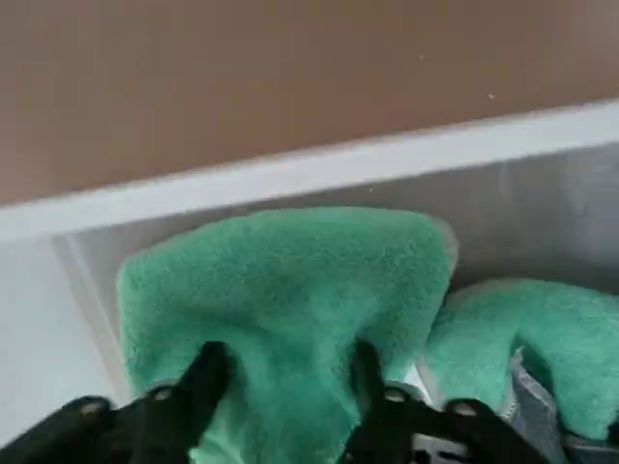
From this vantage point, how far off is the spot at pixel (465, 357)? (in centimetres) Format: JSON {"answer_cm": 15.4}
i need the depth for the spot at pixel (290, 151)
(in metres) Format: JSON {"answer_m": 0.143}
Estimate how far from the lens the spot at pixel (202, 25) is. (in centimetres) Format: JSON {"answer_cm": 12.7}
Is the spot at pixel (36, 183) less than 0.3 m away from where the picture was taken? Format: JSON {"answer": true}
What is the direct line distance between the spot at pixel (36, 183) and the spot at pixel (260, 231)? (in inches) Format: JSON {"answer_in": 3.6}
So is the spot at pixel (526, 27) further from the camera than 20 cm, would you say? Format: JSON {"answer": false}
